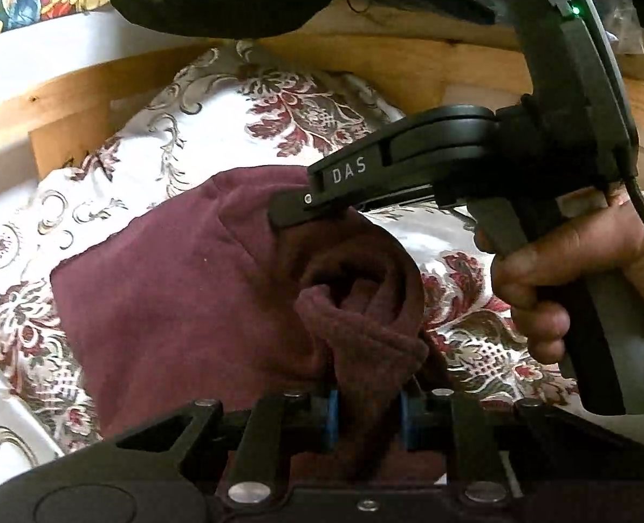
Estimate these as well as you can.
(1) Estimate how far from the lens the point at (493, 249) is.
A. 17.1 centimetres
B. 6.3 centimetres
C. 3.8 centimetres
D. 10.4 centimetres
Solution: A
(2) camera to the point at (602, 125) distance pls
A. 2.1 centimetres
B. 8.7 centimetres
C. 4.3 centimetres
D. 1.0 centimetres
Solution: B
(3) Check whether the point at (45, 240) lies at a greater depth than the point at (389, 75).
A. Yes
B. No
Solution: B
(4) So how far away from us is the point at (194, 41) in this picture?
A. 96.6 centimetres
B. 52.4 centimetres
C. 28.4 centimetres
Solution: B
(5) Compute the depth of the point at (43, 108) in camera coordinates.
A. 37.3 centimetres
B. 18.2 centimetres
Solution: A
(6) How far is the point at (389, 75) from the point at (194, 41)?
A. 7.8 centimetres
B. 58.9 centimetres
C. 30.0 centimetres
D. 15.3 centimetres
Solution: C
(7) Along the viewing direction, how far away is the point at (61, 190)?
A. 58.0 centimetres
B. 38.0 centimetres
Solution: B
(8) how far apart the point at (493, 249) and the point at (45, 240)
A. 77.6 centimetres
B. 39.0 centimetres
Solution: B
